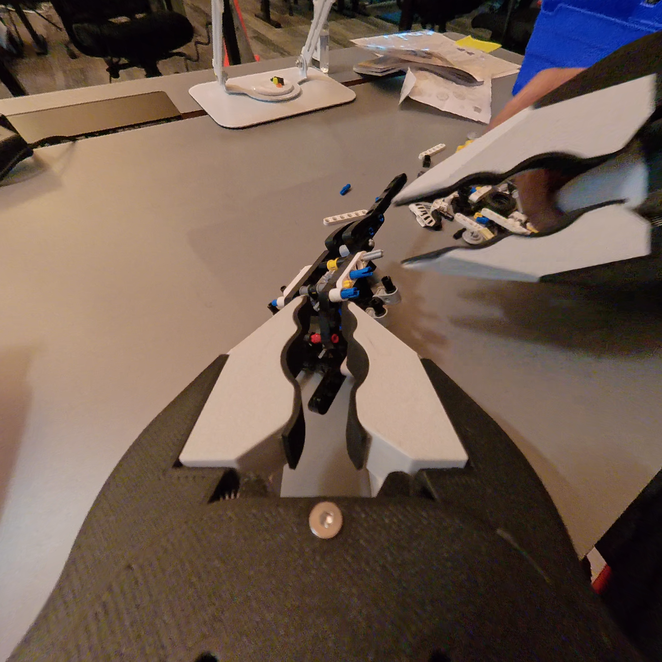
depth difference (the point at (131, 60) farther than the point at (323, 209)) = 121.2 cm
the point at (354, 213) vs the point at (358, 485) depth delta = 12.4 cm
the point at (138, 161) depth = 32.6 cm
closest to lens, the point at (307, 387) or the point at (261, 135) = the point at (307, 387)
